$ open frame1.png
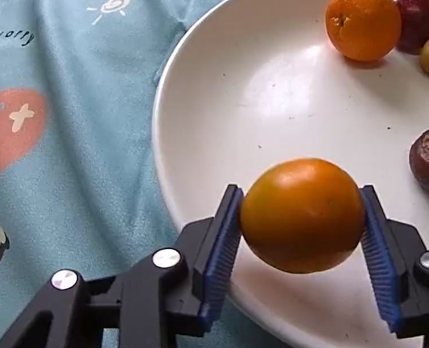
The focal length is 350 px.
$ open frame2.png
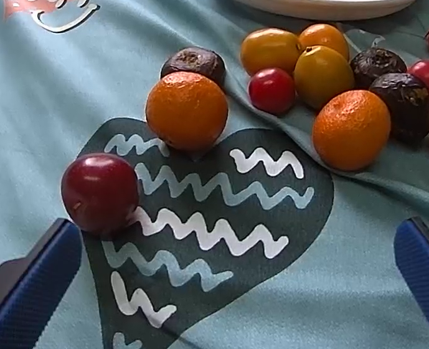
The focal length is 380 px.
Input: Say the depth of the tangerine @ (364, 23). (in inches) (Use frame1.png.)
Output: 6.5in.
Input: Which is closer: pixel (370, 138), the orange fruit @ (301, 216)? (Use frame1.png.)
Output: Looks like the orange fruit @ (301, 216).
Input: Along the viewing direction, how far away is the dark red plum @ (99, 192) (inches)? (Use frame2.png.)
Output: It's roughly 6.9in from the lens.
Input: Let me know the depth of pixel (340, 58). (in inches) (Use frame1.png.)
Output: It's about 7.6in away.
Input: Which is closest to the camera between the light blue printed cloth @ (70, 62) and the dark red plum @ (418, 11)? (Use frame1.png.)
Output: The dark red plum, it seems.
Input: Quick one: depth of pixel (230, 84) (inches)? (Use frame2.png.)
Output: 9.9in from the camera.
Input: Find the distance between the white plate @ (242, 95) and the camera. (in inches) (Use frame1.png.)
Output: I'd estimate 7.3in.
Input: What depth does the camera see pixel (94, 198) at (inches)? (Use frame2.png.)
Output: It's about 6.9in away.
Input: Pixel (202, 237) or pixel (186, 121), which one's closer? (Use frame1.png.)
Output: Pixel (202, 237) is nearer the lens.
